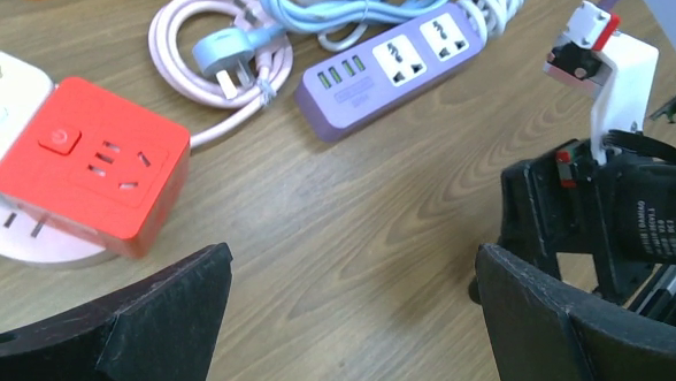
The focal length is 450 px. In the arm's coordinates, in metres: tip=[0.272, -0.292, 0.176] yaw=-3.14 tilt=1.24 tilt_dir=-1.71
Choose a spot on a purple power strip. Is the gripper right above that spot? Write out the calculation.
Purple power strip: at (348, 90)
Going straight down, the gripper lands at: (267, 302)
Offset right in the image ~ 0.041 m
Offset up in the image ~ 0.146 m
Image right, in the arm's axes = (cos(yaw), sin(yaw)) = (cos(-3.14), sin(-3.14)) = (-1.000, -0.002)
Image up, in the arm's axes = (-sin(yaw), cos(yaw)) = (0.002, -1.000)
Move = offset right * image right + offset up * image up = 0.041 * (-1.000, -0.002) + 0.146 * (0.002, -1.000) = (-0.041, -0.146) m
Target = tip + move = (0.272, -0.292) + (-0.041, -0.146) = (0.231, -0.438) m
Length of the move = sqrt((-0.041)**2 + (-0.146)**2) = 0.152 m
Lined up (within 0.02 m)? 0.152 >= 0.02, so no
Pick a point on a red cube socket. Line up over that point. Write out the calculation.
Red cube socket: at (98, 165)
Going straight down, the gripper lands at: (267, 302)
Offset right in the image ~ -0.092 m
Offset up in the image ~ 0.046 m
Image right, in the arm's axes = (cos(yaw), sin(yaw)) = (cos(-3.14), sin(-3.14)) = (-1.000, -0.002)
Image up, in the arm's axes = (-sin(yaw), cos(yaw)) = (0.002, -1.000)
Move = offset right * image right + offset up * image up = -0.092 * (-1.000, -0.002) + 0.046 * (0.002, -1.000) = (0.092, -0.046) m
Target = tip + move = (0.272, -0.292) + (0.092, -0.046) = (0.364, -0.338) m
Length of the move = sqrt(0.092**2 + (-0.046)**2) = 0.103 m
Already lined up (within 0.02 m)? 0.103 >= 0.02, so no
